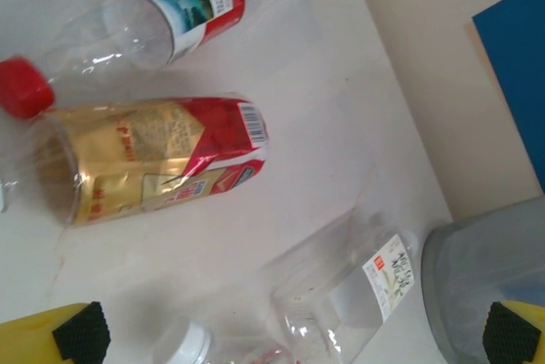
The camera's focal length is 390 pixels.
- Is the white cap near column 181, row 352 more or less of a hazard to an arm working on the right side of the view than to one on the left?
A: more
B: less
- B
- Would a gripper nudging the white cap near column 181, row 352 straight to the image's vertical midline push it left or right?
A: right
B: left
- A
